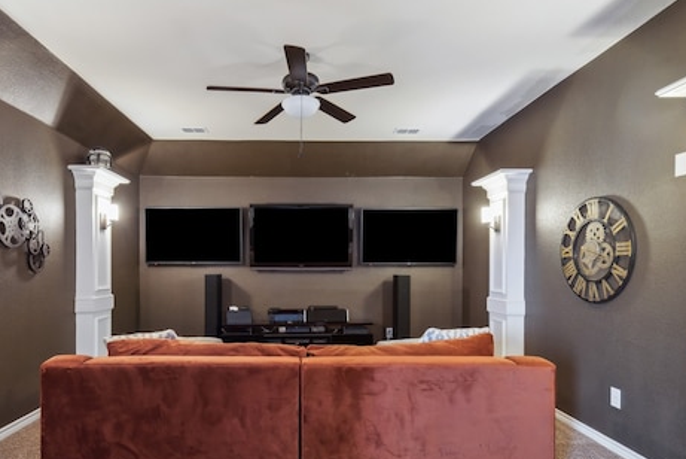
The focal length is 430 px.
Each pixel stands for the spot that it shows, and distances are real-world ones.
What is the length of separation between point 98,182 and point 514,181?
12.8 ft

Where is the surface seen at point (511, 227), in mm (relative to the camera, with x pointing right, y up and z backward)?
(1522, 4, -4179)

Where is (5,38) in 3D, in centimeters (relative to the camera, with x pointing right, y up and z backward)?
(-212, 119, -258)

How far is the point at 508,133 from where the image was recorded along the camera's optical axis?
4684 mm

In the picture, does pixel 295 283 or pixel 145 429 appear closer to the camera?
pixel 145 429

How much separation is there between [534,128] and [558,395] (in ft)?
7.53

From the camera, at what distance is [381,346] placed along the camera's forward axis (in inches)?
89.5

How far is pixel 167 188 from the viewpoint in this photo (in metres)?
5.55

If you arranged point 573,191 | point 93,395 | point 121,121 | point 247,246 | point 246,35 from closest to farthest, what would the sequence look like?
point 93,395
point 246,35
point 573,191
point 121,121
point 247,246

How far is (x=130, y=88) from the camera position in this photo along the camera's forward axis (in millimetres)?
3556

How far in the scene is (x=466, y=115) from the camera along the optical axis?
454cm

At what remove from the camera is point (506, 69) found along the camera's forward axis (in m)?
3.49

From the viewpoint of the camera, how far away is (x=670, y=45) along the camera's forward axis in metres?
2.74

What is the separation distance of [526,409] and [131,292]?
4654mm

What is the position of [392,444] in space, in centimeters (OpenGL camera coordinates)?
(23, -103, -203)

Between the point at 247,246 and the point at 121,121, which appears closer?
the point at 121,121

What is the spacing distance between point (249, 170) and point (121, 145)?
61.7 inches

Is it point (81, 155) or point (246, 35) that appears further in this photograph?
point (81, 155)

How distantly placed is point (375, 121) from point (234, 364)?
325cm

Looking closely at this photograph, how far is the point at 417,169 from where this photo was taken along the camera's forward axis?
5768 mm

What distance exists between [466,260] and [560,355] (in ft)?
7.29

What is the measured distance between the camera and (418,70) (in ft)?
11.3

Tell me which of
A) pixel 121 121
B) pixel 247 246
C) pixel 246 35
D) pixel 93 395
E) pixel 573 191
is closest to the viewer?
pixel 93 395
